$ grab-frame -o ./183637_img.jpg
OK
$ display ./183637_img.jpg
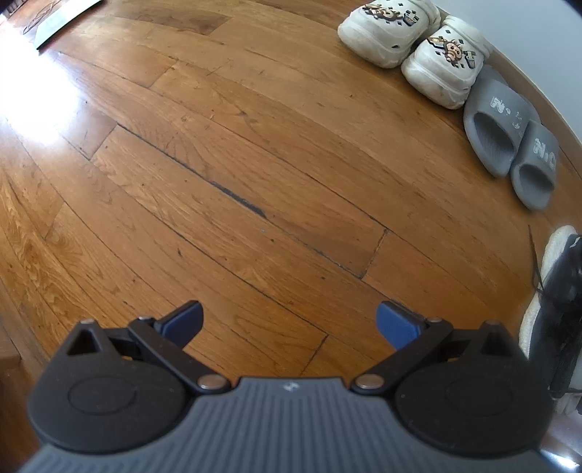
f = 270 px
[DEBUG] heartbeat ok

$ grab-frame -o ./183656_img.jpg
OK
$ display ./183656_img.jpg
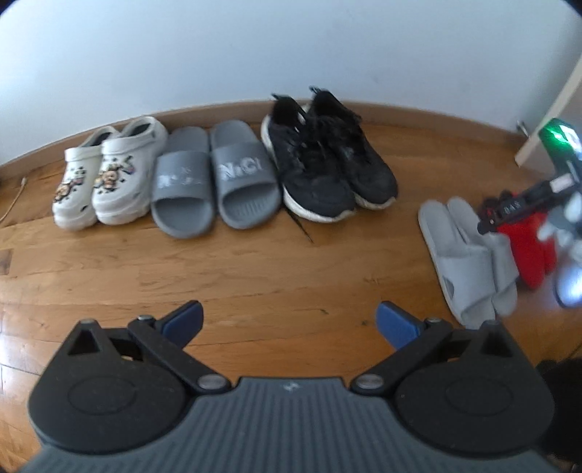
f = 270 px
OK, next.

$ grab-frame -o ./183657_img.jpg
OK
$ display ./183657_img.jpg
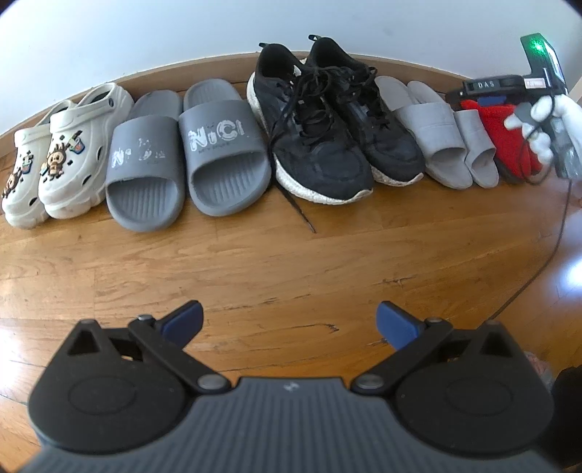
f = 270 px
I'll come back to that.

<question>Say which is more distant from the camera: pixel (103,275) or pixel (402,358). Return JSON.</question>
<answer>{"estimate": "pixel (103,275)"}</answer>
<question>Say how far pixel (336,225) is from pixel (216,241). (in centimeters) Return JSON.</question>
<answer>{"estimate_cm": 14.3}</answer>
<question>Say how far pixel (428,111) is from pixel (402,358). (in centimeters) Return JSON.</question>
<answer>{"estimate_cm": 41.8}</answer>
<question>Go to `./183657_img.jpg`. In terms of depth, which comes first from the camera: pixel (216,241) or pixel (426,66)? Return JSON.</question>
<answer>{"estimate": "pixel (216,241)"}</answer>
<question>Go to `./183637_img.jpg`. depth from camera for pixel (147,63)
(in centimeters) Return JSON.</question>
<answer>{"estimate_cm": 30.5}</answer>
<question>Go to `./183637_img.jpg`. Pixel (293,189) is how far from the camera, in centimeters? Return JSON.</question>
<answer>{"estimate_cm": 28.3}</answer>
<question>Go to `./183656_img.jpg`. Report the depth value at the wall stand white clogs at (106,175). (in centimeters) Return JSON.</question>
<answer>{"estimate_cm": 35.1}</answer>
